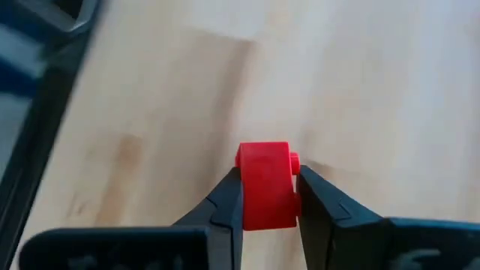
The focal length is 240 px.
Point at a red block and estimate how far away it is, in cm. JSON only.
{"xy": [267, 163], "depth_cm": 9.1}
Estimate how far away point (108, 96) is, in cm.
13.7
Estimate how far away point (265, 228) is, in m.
0.086
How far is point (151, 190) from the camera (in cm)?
13.0
